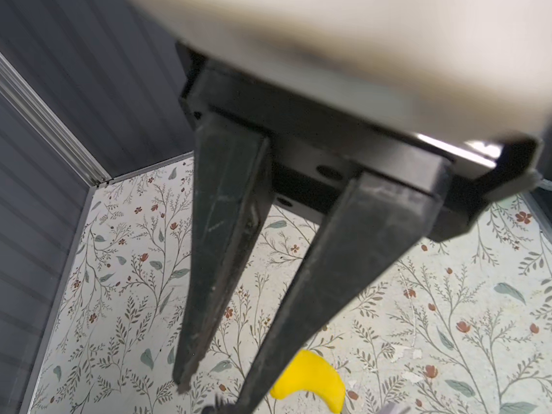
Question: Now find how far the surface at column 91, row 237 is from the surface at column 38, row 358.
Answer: Around 22.9 cm.

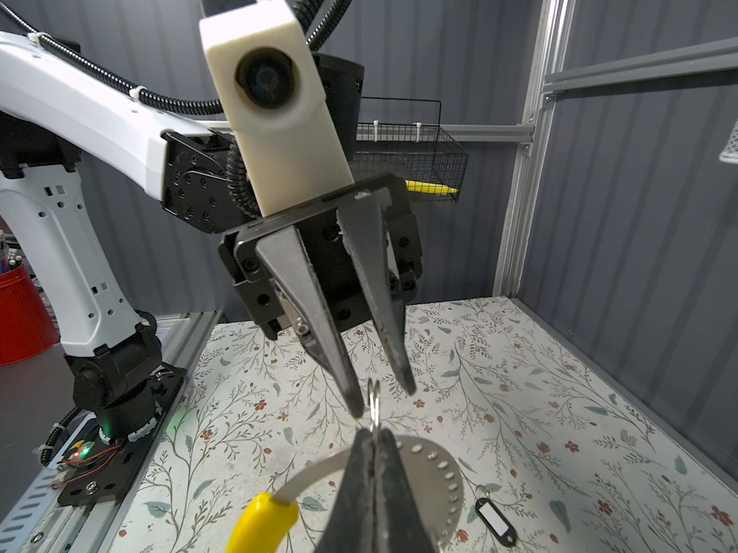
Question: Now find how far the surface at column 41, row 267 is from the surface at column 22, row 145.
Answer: Around 12.3 cm.

